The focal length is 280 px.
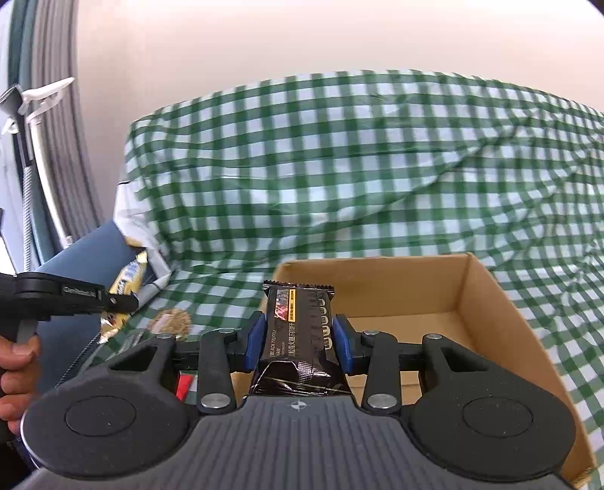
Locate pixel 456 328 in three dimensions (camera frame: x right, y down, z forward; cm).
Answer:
(23.5, 11.2, 36.4)

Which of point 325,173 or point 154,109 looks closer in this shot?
point 325,173

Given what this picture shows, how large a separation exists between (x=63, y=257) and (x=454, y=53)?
109.3 centimetres

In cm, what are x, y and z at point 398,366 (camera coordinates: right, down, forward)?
(2.7, 3.2, 7.1)

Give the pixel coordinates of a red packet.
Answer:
(184, 385)

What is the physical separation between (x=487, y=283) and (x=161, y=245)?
641 millimetres

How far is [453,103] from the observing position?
519 mm

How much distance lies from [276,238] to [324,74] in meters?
0.404

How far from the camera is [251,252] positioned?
2.097 feet

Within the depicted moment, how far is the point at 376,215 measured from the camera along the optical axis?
0.589 m

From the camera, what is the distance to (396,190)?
1.823 ft

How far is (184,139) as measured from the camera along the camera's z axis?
23.85 inches

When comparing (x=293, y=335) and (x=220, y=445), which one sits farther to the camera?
(x=293, y=335)

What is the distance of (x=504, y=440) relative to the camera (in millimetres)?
36

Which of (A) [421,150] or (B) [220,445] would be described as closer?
(B) [220,445]

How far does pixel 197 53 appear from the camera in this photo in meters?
0.655

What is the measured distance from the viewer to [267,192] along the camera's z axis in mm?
594

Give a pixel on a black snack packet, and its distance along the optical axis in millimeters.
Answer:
(299, 325), 117 millimeters

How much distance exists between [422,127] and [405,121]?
4.1cm
